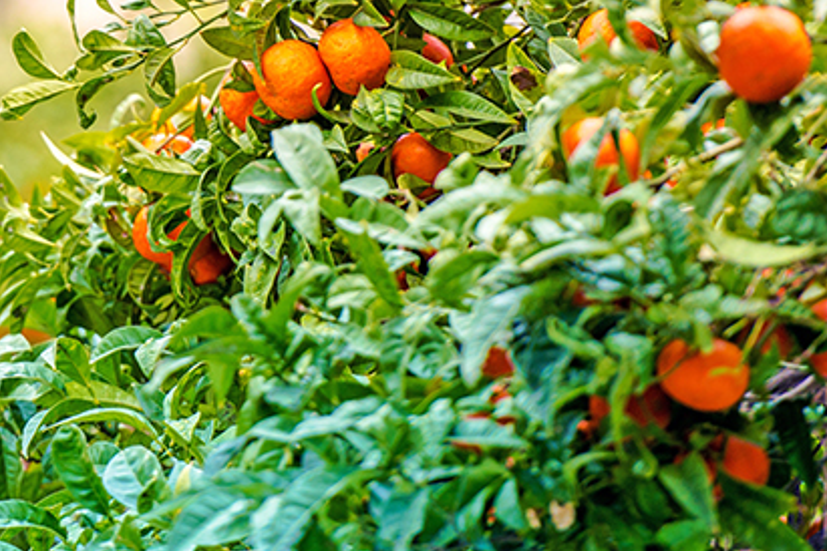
Let's figure out how wide the orange fruit at column 763, row 53 is. I need it in feet. -> 0.2
